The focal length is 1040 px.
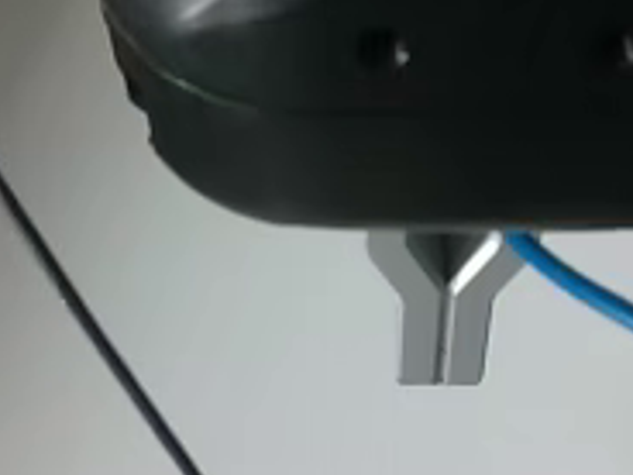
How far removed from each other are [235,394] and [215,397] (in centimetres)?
1.2

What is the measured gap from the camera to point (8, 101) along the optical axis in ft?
2.30

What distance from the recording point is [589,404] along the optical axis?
35.6 centimetres

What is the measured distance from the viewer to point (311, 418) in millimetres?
406

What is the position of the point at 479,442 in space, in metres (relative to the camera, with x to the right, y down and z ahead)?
(0.058, 0.073, 0.364)

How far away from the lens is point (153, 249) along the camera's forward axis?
0.54 meters

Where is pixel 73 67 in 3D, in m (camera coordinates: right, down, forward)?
(-0.154, -0.108, 0.684)

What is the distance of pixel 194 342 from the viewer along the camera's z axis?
0.48 m

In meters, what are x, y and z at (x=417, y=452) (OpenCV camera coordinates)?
(0.037, 0.078, 0.373)

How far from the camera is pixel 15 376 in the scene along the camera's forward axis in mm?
669

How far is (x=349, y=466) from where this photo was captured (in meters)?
0.38

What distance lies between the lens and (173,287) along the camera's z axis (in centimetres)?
50.9

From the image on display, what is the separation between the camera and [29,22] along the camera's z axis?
74.6 centimetres
